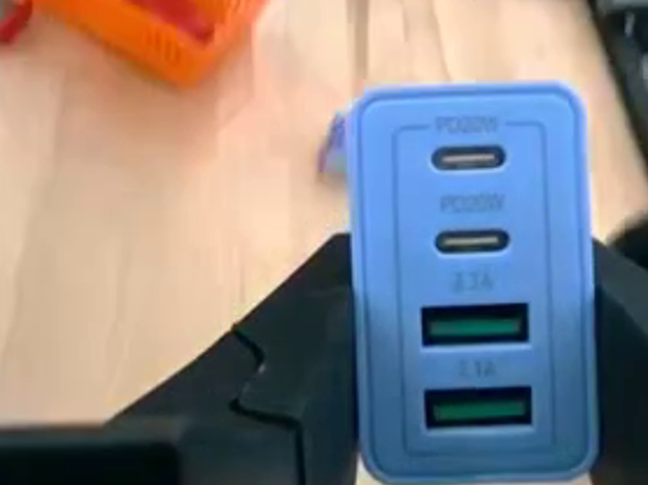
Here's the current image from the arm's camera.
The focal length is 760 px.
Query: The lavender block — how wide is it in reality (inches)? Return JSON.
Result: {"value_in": 1}
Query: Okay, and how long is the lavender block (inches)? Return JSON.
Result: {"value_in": 2}
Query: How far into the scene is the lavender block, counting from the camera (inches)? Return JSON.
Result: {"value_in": 3}
